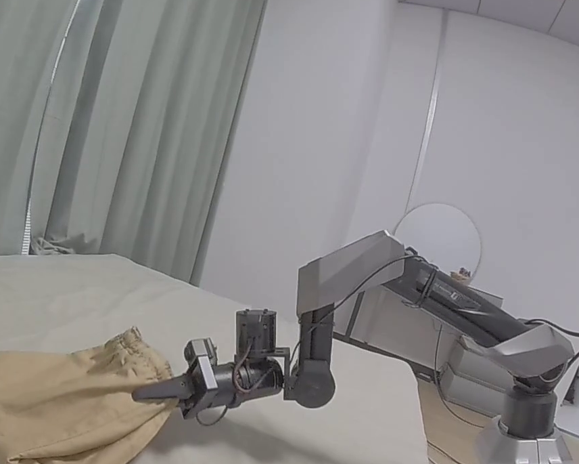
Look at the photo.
Measured from the camera, the spot at (455,399) is 222 cm away.
Comparing the spot at (157,161) with the spot at (276,37), the nearer to the camera is the spot at (157,161).
The estimated depth of the spot at (222,423) from the camera is 49 cm.
